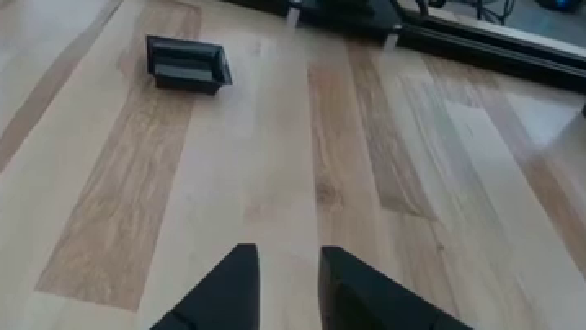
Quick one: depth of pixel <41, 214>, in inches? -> Around 9.8 inches
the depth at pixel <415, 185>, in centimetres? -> Around 37.0 centimetres
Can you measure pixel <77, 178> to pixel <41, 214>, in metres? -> Around 0.033 metres
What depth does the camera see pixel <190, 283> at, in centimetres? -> Around 24.5 centimetres
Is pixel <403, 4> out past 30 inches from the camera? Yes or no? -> No
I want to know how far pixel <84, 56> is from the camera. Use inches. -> Around 14.9 inches
